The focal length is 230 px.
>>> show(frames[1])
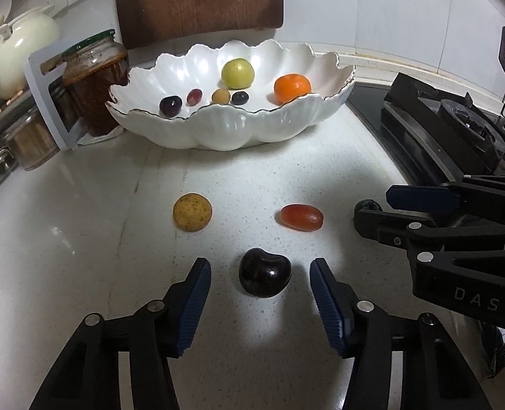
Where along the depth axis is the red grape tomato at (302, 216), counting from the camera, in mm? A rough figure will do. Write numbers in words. One hundred forty-nine millimetres
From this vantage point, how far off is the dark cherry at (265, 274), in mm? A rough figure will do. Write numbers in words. One hundred sixteen millimetres
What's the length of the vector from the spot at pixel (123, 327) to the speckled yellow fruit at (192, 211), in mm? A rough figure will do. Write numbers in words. Ninety-one millimetres
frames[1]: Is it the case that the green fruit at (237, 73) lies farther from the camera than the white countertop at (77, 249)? Yes
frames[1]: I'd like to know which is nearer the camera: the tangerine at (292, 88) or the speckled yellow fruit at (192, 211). The speckled yellow fruit
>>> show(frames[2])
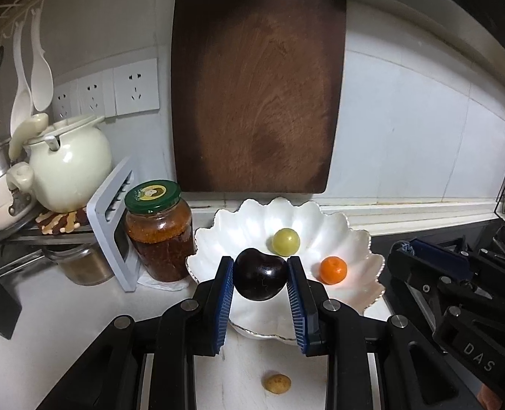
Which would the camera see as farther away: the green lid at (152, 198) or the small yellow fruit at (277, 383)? The green lid
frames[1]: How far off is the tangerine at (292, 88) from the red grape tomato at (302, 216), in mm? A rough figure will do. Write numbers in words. One hundred sixty-five millimetres
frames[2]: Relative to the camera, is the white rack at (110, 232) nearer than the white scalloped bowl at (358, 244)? Yes
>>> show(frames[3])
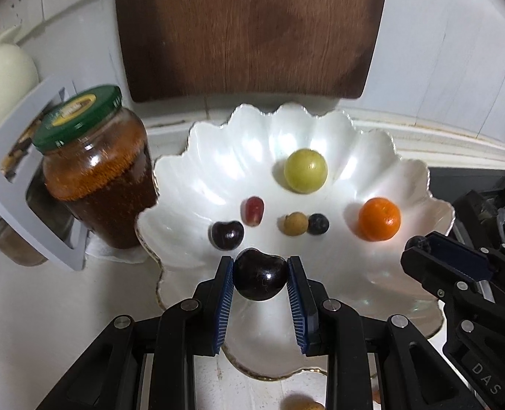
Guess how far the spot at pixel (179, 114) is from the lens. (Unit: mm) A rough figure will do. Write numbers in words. Two hundred sixty-eight millimetres
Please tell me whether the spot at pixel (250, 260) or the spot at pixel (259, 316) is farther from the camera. The spot at pixel (259, 316)
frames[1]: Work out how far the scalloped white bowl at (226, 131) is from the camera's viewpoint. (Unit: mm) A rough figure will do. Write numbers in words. One hundred fifty-five millimetres
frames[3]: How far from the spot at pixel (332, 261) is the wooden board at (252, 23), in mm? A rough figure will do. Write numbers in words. Two hundred thirty-nine millimetres
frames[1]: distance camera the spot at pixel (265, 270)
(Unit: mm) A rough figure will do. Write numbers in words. One hundred sixteen millimetres
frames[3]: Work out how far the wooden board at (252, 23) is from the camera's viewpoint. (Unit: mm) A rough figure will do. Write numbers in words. One hundred sixty-three millimetres
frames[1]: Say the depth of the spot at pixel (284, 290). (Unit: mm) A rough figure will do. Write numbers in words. One hundred thirty millimetres
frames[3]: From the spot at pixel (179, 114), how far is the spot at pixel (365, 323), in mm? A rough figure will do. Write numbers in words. Two hundred ninety-one millimetres
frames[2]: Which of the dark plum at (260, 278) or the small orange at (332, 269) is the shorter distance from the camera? The dark plum
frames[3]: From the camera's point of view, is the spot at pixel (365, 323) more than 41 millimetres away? Yes
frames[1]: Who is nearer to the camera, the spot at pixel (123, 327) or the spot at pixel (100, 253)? The spot at pixel (123, 327)
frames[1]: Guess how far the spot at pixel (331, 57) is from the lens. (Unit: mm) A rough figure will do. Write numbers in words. Two hundred forty millimetres
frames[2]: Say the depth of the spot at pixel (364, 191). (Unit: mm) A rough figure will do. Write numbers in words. Four hundred fifty-three millimetres
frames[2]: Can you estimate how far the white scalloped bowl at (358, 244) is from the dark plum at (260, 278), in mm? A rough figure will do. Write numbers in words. Two hundred ninety-six millimetres
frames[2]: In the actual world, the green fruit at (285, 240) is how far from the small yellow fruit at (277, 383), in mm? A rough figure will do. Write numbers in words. Two hundred twenty-six millimetres
